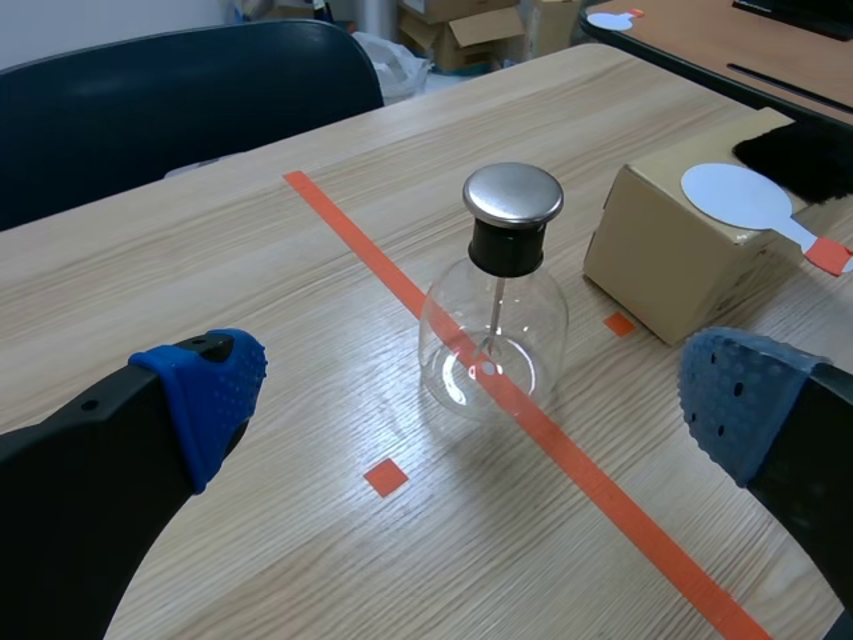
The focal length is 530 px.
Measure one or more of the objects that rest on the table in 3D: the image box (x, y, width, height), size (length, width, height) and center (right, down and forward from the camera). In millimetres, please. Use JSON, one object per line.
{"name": "clear glass bottle", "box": [419, 163, 150, 257], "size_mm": [77, 62, 154], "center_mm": [40, -3, 302]}

